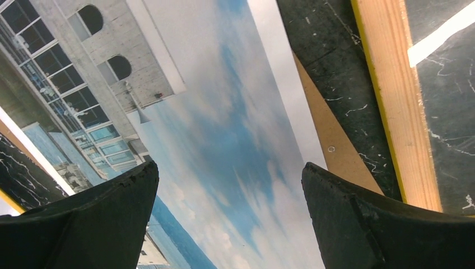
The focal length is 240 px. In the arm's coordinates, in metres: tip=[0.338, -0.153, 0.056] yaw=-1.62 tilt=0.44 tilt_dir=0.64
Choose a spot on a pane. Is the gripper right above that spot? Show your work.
Pane: pixel (79, 100)
Spot straight below the gripper: (243, 137)
Offset right in the picture ~ -0.146 m
Offset up in the picture ~ 0.012 m
Picture right, in the arm's axes = (cos(yaw), sin(yaw)) = (cos(-1.62), sin(-1.62)) = (-0.049, -0.999)
Picture up, in the arm's axes = (-sin(yaw), cos(yaw)) = (0.999, -0.049)
Move = offset right * picture right + offset up * picture up = -0.146 * (-0.049, -0.999) + 0.012 * (0.999, -0.049) = (0.019, 0.145) m
Goal = tip + move = (0.338, -0.153) + (0.019, 0.145) = (0.357, -0.008) m
Distance to move = sqrt(0.019**2 + 0.145**2) = 0.146 m
Lined up (within 0.02 m)? 0.146 >= 0.02, so no
